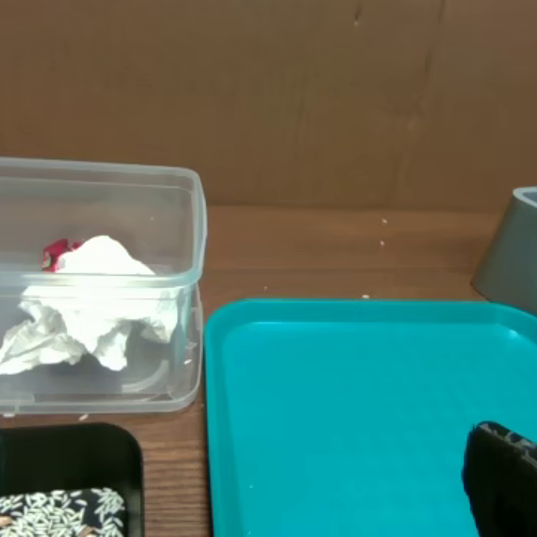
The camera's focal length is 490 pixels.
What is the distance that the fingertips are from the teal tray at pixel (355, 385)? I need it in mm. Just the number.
275

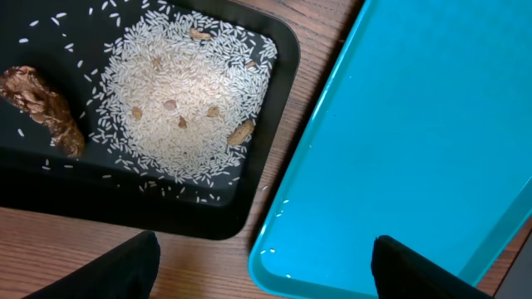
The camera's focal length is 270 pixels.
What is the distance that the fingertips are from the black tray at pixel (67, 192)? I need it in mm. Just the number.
223

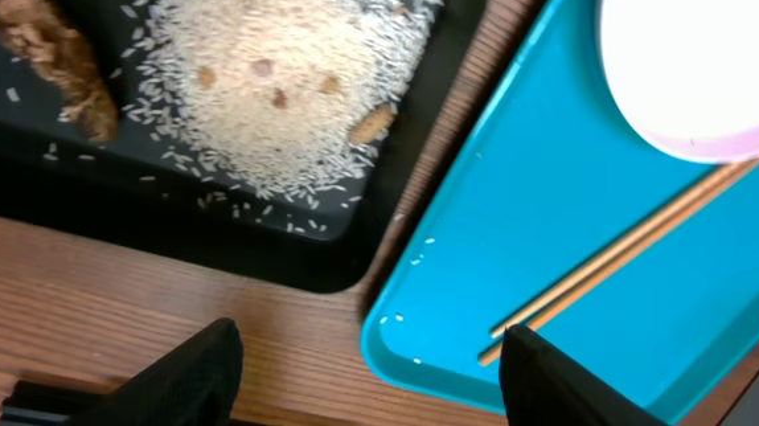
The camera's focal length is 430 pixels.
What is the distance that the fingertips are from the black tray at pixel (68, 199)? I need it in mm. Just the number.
209

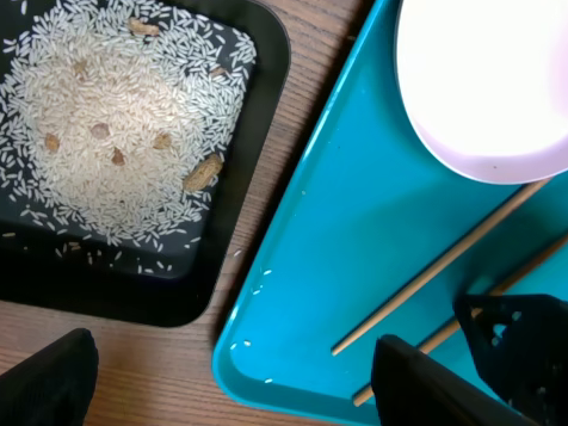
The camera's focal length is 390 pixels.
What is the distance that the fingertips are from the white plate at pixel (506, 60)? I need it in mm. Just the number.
257

